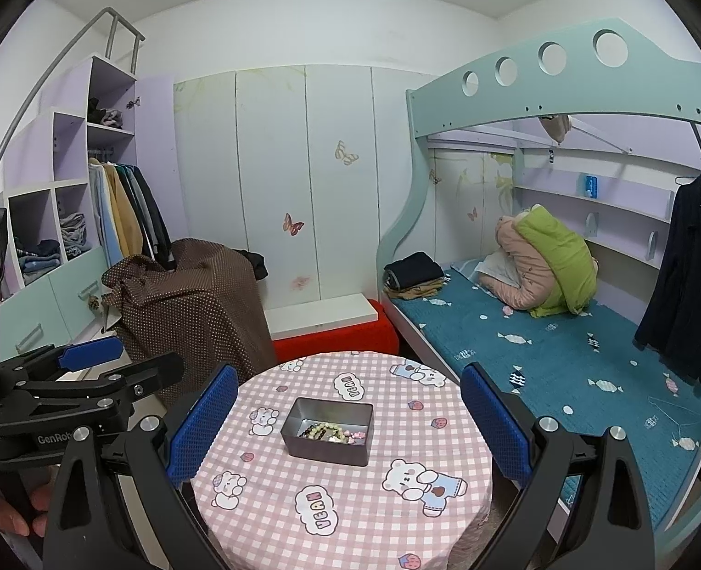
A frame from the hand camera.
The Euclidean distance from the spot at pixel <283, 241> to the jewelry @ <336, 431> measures 128.6 centimeters.
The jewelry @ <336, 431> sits 47.7 centimeters from the camera.
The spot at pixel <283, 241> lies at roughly 159.5 centimeters from the camera.
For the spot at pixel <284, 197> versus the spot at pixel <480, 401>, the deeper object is the spot at pixel <284, 197>.
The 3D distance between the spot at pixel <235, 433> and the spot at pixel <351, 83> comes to 173.2 centimeters.
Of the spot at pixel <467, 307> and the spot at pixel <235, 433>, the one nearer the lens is the spot at pixel <235, 433>.
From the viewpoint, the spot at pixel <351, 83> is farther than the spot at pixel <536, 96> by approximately 73.7 centimeters.
